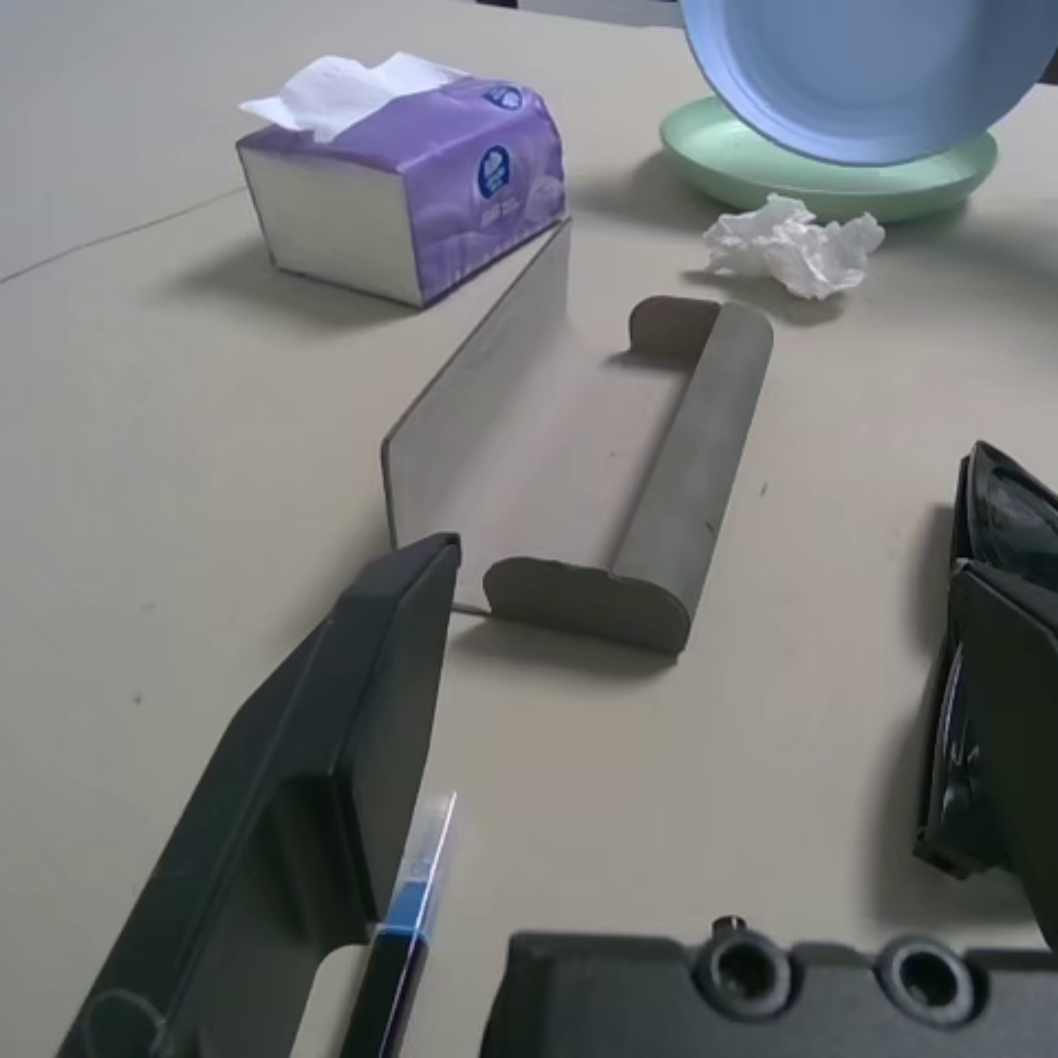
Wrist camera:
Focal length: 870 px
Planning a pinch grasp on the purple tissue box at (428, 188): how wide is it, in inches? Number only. 3.5
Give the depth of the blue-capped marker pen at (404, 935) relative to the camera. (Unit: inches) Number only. 7.0
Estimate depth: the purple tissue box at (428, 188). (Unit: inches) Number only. 14.3
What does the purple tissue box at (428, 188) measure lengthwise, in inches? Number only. 5.8
